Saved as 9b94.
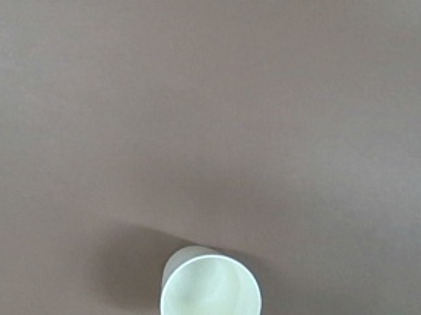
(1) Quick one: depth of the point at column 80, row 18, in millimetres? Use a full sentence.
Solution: Relative to the camera, the point at column 80, row 18 sits at a depth of 482 mm.
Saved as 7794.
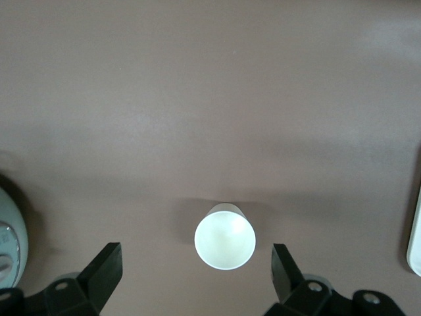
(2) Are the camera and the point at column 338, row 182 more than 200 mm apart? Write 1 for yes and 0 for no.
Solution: 1
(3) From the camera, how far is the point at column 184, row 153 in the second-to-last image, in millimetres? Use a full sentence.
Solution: Along the camera's viewing axis, the point at column 184, row 153 in the second-to-last image is 505 mm out.
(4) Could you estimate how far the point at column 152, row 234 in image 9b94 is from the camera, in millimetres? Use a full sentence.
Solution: The scene depth at the point at column 152, row 234 in image 9b94 is 504 mm.
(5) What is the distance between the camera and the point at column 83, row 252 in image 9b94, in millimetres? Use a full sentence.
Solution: The image puts the point at column 83, row 252 in image 9b94 at a depth of 494 mm.
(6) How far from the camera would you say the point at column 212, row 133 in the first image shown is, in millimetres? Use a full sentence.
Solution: Judging by eye, the point at column 212, row 133 in the first image shown is 508 mm from the camera.
